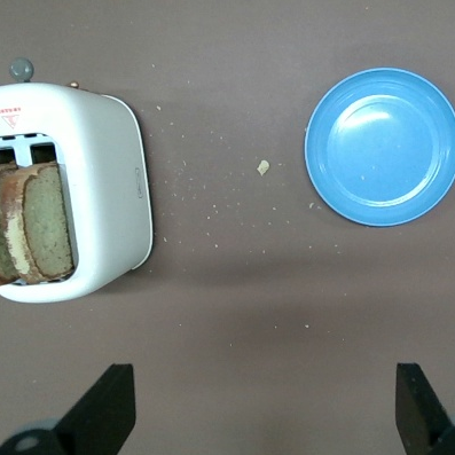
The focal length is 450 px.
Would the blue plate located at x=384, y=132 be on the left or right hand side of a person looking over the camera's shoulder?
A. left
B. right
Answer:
B
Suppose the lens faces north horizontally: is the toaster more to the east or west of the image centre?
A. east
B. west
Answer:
B
